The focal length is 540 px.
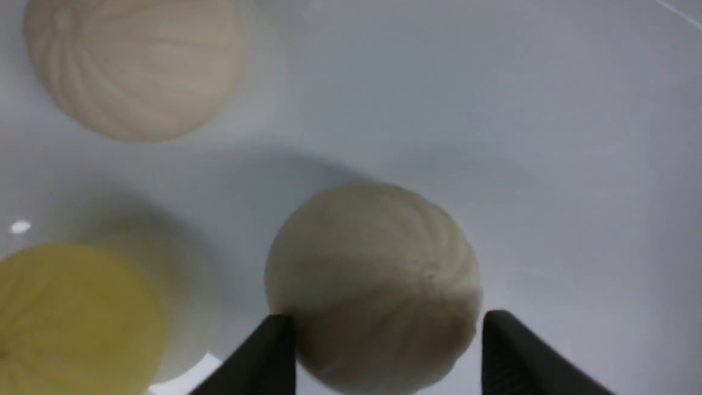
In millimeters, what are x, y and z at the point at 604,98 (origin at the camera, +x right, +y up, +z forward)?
(68, 26, 146)

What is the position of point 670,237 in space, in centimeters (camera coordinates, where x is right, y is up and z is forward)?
(8.5, -1.1, 14.3)

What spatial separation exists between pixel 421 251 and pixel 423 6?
0.075m

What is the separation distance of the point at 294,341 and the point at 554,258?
0.260 ft

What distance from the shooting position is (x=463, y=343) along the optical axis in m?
0.120

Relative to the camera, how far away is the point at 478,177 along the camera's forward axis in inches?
6.13

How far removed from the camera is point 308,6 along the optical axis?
0.163 metres

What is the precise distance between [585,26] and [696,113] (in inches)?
1.41

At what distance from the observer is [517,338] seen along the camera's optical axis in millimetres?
99

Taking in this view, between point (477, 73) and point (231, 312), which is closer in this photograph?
point (477, 73)

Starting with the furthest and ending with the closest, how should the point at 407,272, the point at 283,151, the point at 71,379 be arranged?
the point at 283,151 > the point at 71,379 > the point at 407,272

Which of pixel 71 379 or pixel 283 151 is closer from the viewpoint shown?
pixel 71 379

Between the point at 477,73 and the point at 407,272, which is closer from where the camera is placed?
the point at 407,272

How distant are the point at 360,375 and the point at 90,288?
0.256ft

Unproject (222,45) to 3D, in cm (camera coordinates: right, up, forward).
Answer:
(-3.3, 3.9, 14.2)

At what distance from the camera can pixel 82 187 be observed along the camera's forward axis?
18.4cm

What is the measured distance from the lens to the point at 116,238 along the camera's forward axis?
0.598 feet

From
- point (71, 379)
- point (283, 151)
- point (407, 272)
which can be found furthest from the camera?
point (283, 151)

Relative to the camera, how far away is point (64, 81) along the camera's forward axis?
13.7cm

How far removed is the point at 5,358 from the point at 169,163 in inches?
2.77

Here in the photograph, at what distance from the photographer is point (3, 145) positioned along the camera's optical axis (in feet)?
0.611

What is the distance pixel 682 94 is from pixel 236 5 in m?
0.128

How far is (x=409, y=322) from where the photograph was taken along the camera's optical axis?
0.115 m
